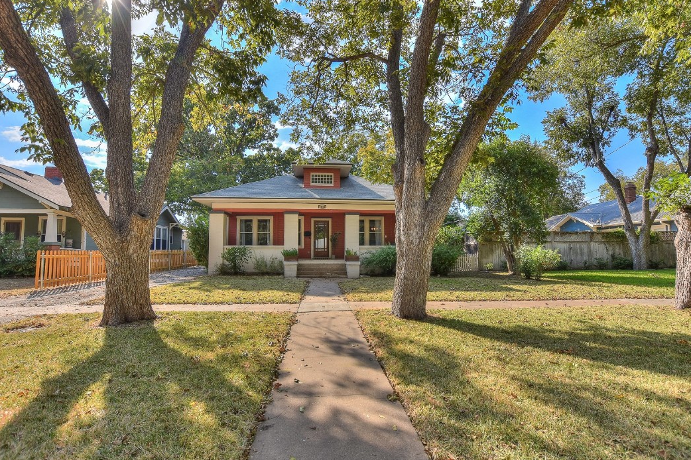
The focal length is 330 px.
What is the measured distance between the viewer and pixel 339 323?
6.12 meters

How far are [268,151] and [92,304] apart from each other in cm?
2314

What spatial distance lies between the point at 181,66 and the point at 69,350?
505 centimetres

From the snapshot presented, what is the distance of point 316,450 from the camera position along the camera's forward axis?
238 centimetres

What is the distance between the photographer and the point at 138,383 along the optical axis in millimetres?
3430

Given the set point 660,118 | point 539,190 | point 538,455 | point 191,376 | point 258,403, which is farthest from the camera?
point 660,118

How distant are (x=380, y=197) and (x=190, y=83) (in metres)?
9.83

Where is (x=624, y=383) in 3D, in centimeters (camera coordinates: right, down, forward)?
(291, 160, 336)

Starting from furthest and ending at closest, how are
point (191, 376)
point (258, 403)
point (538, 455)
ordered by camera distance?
point (191, 376) → point (258, 403) → point (538, 455)

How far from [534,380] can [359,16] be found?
746cm

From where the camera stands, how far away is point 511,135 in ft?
45.4

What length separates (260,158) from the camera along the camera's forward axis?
28354 millimetres

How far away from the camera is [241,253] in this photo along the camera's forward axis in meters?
14.9

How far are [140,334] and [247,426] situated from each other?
12.0ft

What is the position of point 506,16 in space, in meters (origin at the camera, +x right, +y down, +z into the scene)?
(3.58, -4.71, 7.13)

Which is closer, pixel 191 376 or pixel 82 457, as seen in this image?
pixel 82 457

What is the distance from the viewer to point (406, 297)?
6.20 meters

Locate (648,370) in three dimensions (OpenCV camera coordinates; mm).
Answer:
(3509, 1623, 3720)

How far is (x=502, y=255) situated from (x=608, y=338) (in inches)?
497

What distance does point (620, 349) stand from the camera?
4.48 metres

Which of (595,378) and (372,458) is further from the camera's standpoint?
(595,378)

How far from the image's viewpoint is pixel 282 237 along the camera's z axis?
16245 millimetres

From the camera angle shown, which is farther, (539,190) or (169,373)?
(539,190)
